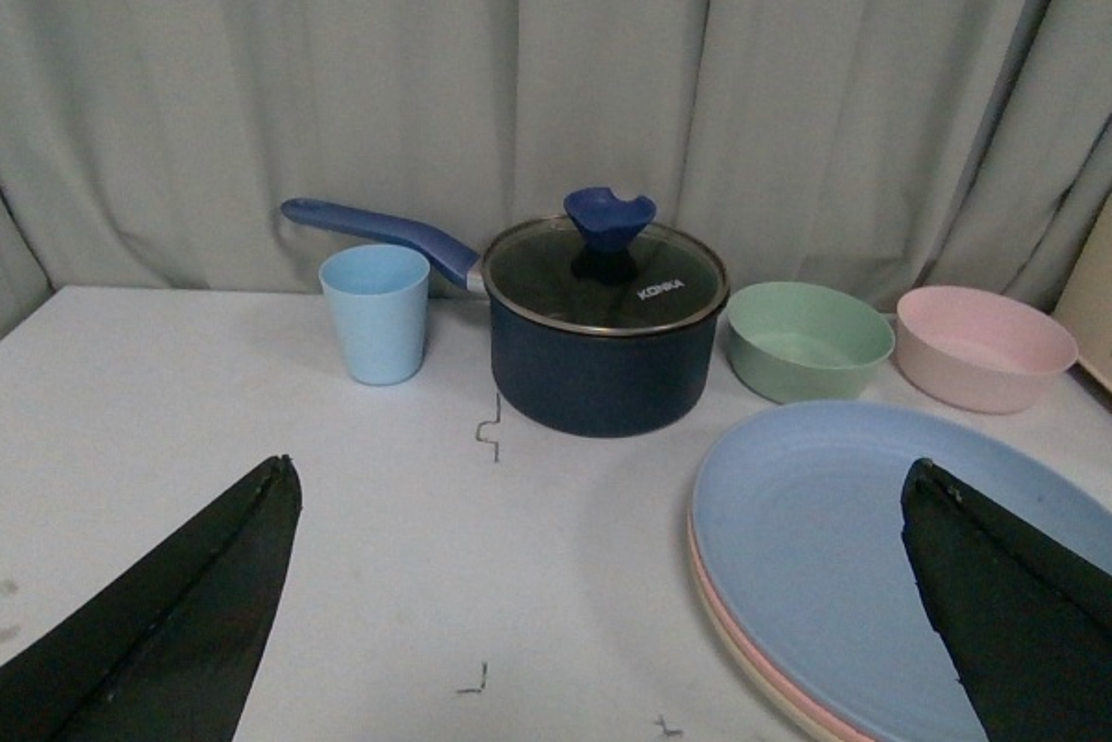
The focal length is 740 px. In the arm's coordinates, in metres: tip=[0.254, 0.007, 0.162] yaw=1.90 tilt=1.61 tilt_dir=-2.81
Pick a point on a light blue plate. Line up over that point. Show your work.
Light blue plate: pixel (797, 499)
Spot straight below the gripper: below the image
Error right in the image ≈ 0.167 m
Error up in the image ≈ 0.254 m
Image right, in the arm's axes = (cos(yaw), sin(yaw)) = (cos(1.90), sin(1.90)) = (-0.323, 0.946)
Image up, in the arm's axes = (-sin(yaw), cos(yaw)) = (-0.946, -0.323)
Move = error right · image right + error up · image up = 0.167 · (-0.323, 0.946) + 0.254 · (-0.946, -0.323) = (-0.294, 0.076) m
Target = tip + move = (0.254, 0.007) + (-0.294, 0.076) = (-0.040, 0.083) m
Length of the move = √((-0.294)² + 0.076²) = 0.304 m
Lined up before the move (within 0.02 m)? 0.304 ≥ 0.02, so no
